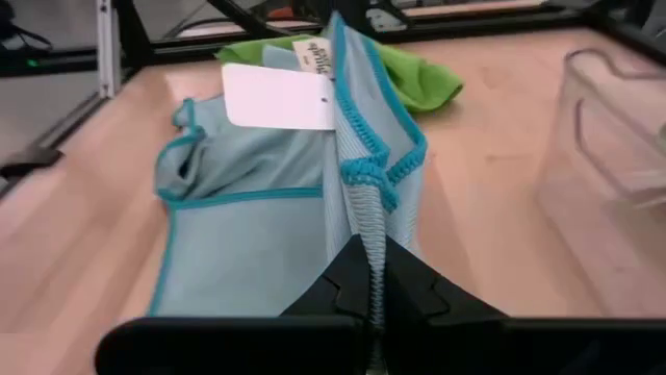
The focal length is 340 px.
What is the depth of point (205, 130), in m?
0.35
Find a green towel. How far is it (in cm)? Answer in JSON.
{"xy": [427, 84], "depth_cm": 36.9}
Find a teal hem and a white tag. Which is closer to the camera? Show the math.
Teal hem: pixel (287, 193), depth ≈ 28.2 cm
White tag: pixel (276, 98), depth ≈ 13.9 cm
Depths: 13.9 < 28.2
Answer: white tag
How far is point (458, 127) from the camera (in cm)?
34.9
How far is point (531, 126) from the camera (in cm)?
33.9
